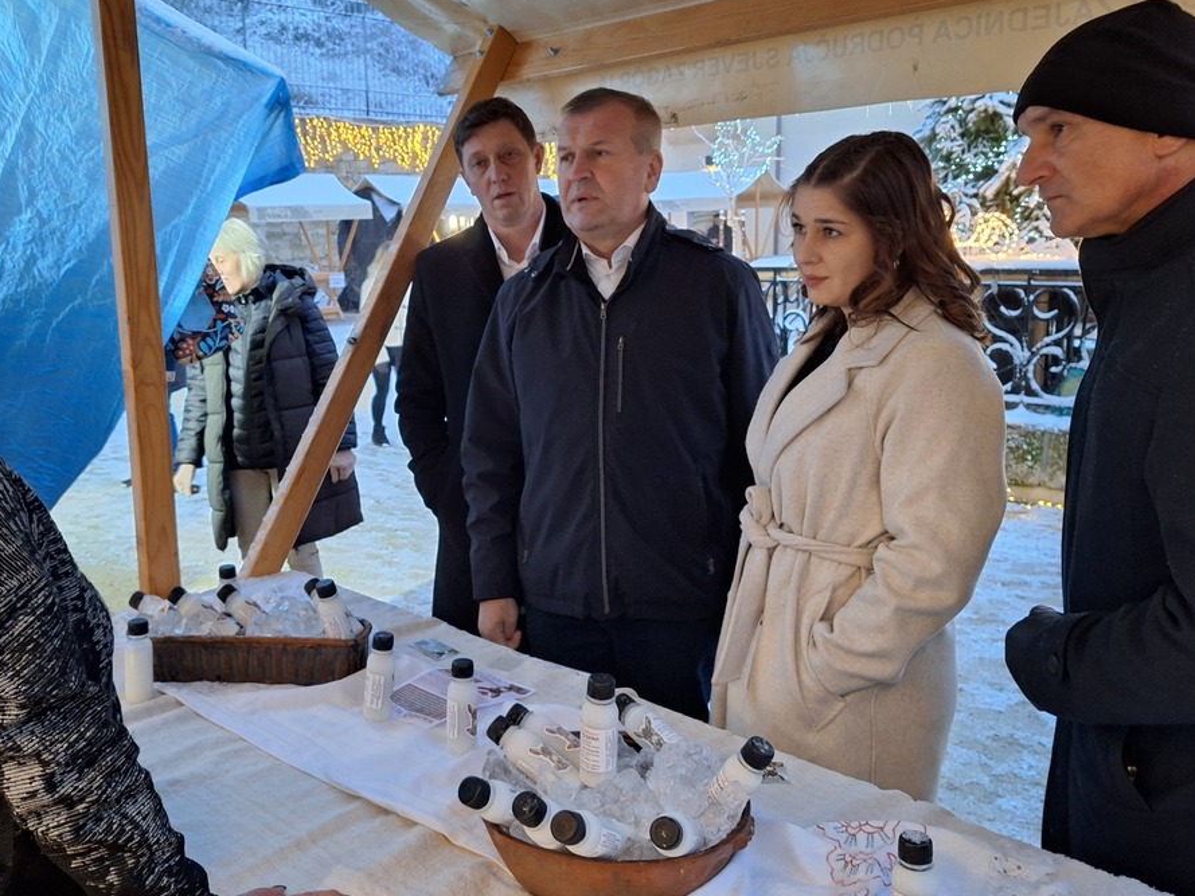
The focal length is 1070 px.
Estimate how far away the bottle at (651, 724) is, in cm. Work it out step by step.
Opposite edges: (618, 690), (673, 743)
Real size ≈ 9.2 cm
Size in the image = sqrt((673 - 618)^2 + (743 - 690)^2) = 76 px
Distance = focal length * real size / size in the image = 1070 * 9.2 / 76 = 129.5 cm
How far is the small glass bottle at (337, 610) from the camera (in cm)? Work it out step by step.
Opposite edges: (317, 580), (352, 638)
Real size ≈ 10.8 cm
Size in the image = sqrt((352 - 317)^2 + (638 - 580)^2) = 68 px
Distance = focal length * real size / size in the image = 1070 * 10.8 / 68 = 169.9 cm
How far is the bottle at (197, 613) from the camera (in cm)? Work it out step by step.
Opposite edges: (169, 592), (213, 624)
Real size ≈ 9.3 cm
Size in the image = sqrt((213 - 169)^2 + (624 - 592)^2) = 54 px
Distance = focal length * real size / size in the image = 1070 * 9.3 / 54 = 184.3 cm
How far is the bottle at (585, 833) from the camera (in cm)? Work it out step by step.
Opposite edges: (551, 819), (626, 845)
Real size ≈ 7.8 cm
Size in the image = sqrt((626 - 551)^2 + (845 - 819)^2) = 79 px
Distance = focal length * real size / size in the image = 1070 * 7.8 / 79 = 105.6 cm
